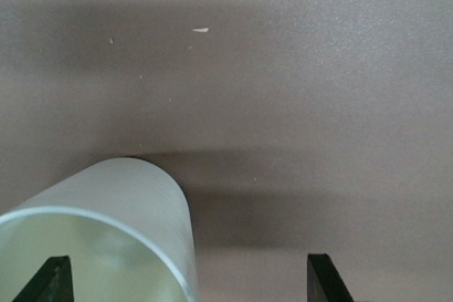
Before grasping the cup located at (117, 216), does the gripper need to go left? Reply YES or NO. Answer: YES.
